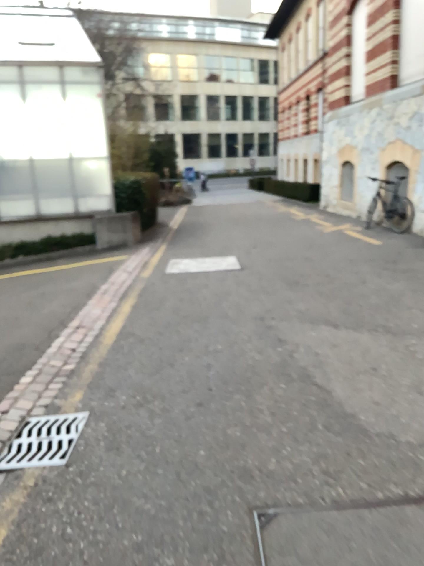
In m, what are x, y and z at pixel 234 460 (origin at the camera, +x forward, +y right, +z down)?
(2.33, 0.11, 0.89)

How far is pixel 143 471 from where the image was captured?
228cm

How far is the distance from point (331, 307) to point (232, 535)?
10.3ft

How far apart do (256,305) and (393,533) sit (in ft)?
10.5

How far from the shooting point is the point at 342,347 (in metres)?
3.68

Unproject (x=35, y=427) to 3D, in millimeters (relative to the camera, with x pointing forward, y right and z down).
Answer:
(2756, -1014, 864)

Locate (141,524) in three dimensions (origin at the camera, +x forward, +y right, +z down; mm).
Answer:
(1920, -280, 993)

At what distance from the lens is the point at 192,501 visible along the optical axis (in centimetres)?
204

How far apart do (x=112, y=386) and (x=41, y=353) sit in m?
0.99

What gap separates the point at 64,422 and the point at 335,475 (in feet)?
5.08

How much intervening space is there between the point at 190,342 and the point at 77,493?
1.94 metres

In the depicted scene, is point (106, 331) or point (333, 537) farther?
point (106, 331)

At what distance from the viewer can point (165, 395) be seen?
3055mm

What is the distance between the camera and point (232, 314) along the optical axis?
470cm

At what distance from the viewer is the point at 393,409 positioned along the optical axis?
2.72m

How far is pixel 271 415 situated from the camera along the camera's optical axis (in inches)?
108

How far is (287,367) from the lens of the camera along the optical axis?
11.1ft

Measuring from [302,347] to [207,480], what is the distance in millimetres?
1764

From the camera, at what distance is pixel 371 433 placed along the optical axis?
2.50 meters
